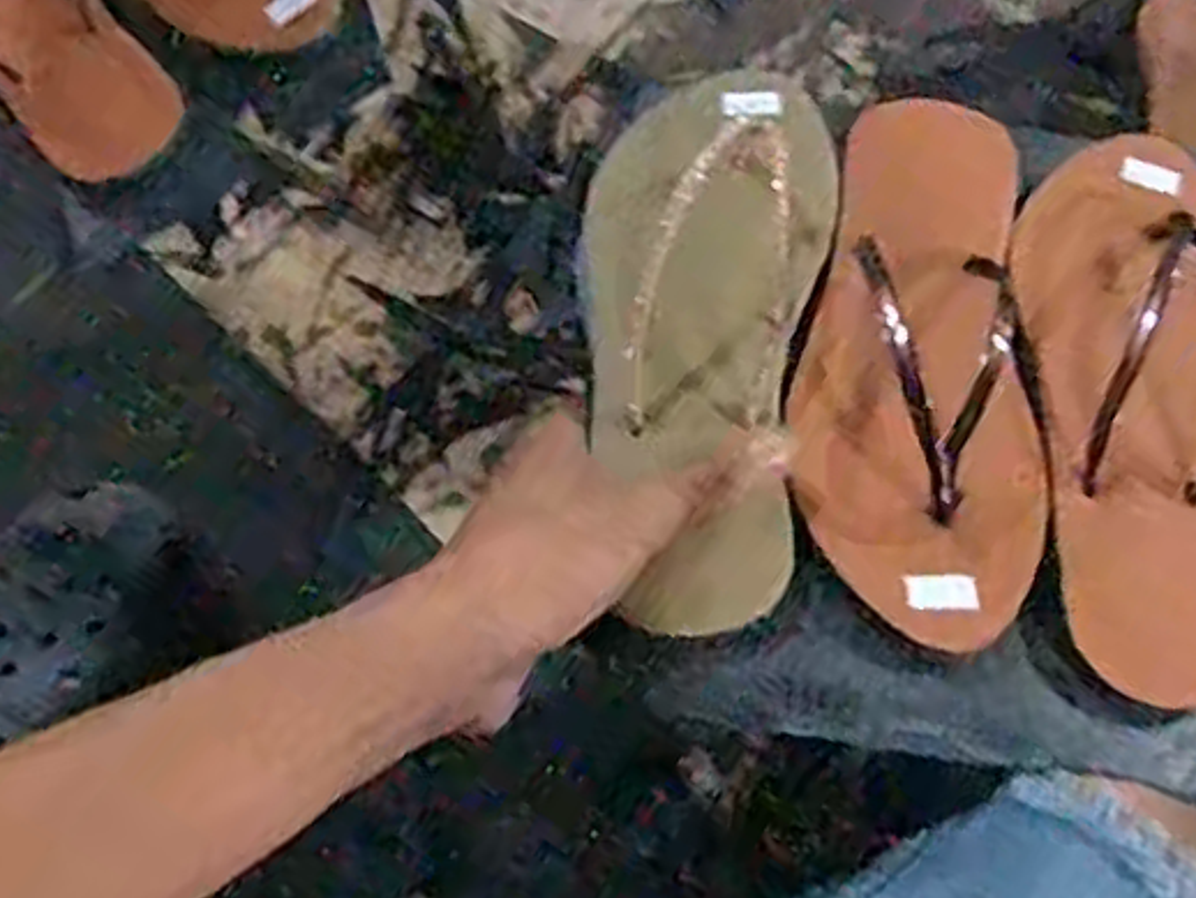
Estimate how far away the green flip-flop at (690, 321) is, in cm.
48.7
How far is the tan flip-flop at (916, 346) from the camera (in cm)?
49.9
